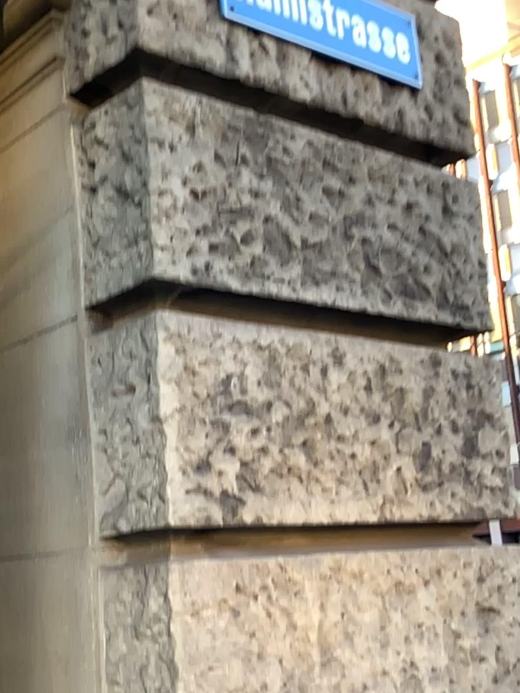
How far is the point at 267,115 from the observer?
244 centimetres

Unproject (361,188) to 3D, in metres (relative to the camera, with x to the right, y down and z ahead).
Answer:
(0.25, -0.39, 2.60)

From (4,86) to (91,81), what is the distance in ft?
1.21

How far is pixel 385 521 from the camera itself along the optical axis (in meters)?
2.44

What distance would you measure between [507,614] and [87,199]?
1.47m

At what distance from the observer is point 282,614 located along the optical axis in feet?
7.01

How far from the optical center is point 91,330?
2246 mm

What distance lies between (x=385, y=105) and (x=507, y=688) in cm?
150

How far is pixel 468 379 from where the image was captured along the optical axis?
272 centimetres

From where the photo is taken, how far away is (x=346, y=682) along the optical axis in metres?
2.21

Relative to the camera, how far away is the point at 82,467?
218 cm

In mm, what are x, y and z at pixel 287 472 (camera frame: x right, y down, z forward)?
(59, 272, 2235)

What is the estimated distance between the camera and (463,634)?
2.50m

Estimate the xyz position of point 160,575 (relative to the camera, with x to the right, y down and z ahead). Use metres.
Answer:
(-0.19, 0.45, 2.00)

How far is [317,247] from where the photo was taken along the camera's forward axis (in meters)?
2.44
